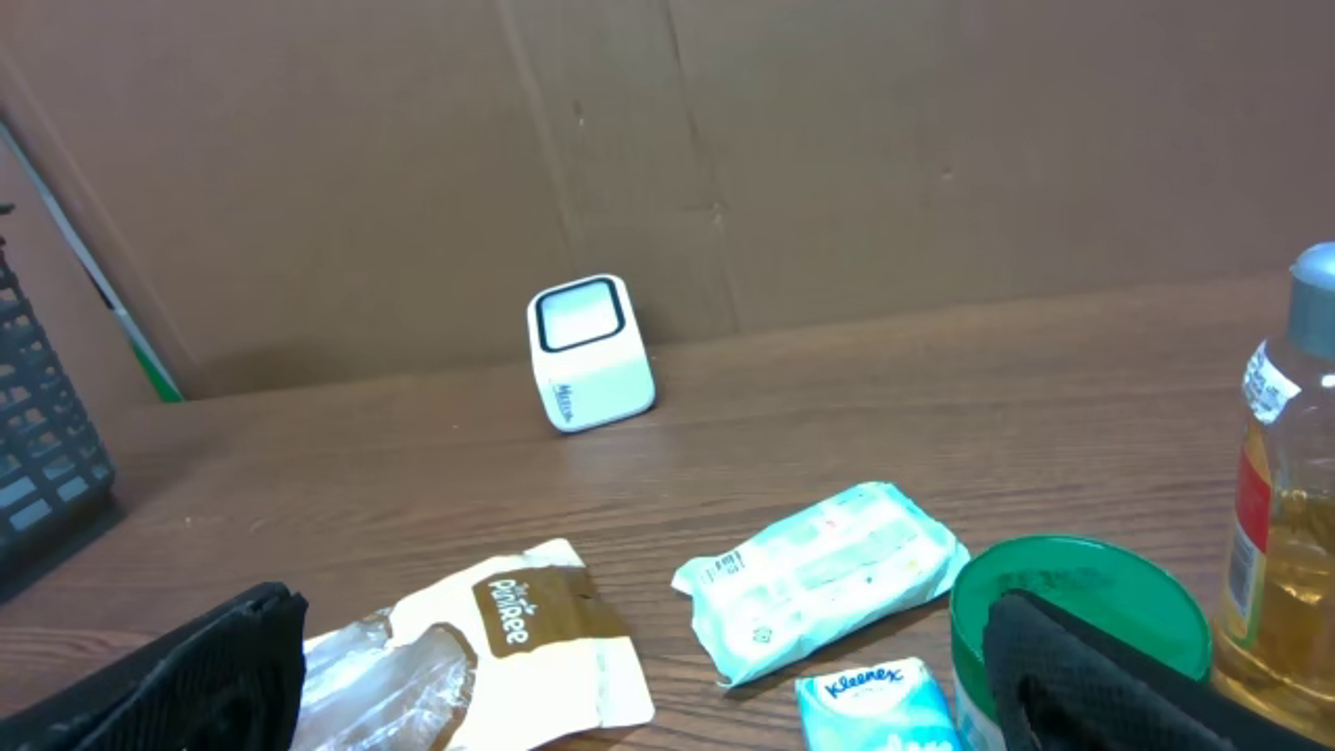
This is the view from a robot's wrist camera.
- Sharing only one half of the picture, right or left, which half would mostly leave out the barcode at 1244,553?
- Left.
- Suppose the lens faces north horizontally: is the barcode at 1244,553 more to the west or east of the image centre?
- East.
